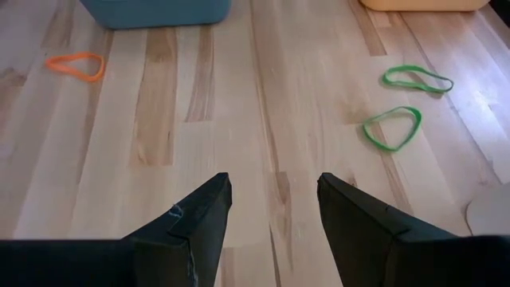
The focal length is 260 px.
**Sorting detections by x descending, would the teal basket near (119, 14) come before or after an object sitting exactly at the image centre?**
after

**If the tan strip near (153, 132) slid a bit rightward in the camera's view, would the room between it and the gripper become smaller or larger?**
smaller

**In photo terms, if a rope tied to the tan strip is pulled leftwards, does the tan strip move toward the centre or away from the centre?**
away from the centre

